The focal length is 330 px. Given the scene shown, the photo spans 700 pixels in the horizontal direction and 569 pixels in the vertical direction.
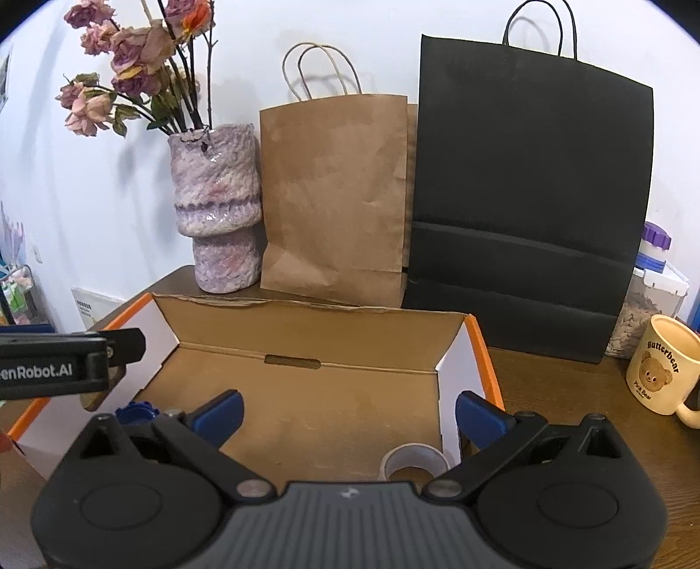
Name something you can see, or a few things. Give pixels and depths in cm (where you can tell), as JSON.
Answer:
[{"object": "seed jar", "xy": [643, 307]}, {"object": "black paper bag", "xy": [530, 210], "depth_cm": 27.5}, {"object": "cream bear mug", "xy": [661, 366]}, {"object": "white tape roll", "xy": [414, 464], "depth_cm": 22.0}]

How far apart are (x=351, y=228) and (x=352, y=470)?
277 millimetres

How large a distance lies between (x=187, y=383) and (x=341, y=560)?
30.9 centimetres

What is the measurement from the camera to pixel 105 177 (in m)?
0.584

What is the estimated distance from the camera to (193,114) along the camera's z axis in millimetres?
343

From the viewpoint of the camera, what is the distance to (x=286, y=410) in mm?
275

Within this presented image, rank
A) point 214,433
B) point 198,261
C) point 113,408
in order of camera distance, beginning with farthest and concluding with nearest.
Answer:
point 198,261
point 113,408
point 214,433

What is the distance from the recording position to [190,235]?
40.5 centimetres

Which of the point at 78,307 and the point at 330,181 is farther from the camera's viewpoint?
the point at 78,307

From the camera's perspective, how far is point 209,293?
0.471 m

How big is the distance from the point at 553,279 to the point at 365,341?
0.689 ft

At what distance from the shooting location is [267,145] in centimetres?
40.0

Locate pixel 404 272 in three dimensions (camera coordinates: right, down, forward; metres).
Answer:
(0.069, -0.056, 0.410)

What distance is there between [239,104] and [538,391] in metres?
0.563

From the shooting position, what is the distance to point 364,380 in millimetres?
308

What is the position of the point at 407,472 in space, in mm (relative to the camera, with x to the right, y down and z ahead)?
(42, 115, 218)

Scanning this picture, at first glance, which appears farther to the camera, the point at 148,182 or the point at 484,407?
the point at 148,182

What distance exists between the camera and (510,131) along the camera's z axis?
247 mm
